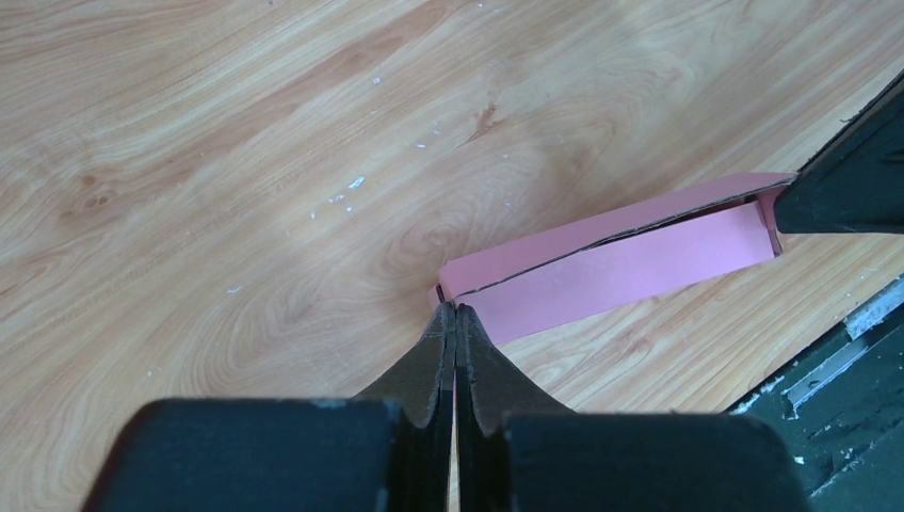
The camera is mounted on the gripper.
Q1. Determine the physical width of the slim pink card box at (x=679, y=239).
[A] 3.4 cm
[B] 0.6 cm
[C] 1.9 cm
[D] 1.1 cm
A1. A

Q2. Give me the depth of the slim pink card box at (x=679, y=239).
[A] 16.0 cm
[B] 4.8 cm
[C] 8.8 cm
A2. A

